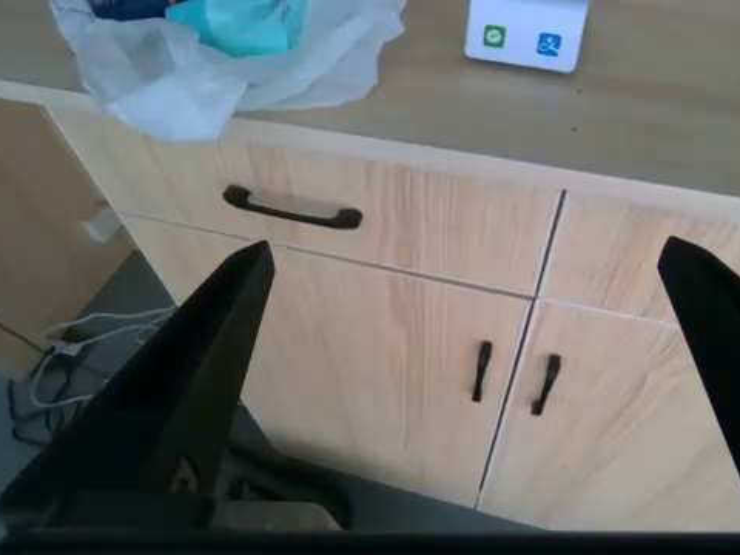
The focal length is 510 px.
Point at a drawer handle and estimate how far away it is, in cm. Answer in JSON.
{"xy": [347, 218], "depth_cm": 42.1}
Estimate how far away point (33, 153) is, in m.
1.22
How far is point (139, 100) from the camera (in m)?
0.27
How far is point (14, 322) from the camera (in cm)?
127.6
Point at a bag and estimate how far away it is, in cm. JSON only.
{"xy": [173, 85], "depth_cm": 27.3}
